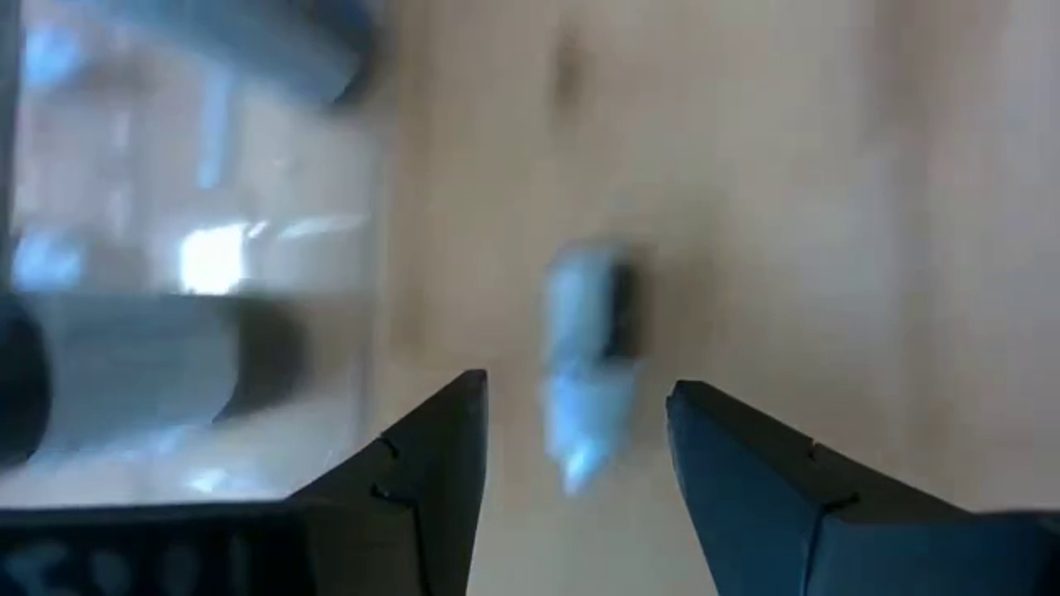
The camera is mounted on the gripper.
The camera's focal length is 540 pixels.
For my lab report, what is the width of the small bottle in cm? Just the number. 2.0
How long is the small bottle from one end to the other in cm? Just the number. 5.4
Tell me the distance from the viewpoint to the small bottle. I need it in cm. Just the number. 11.7
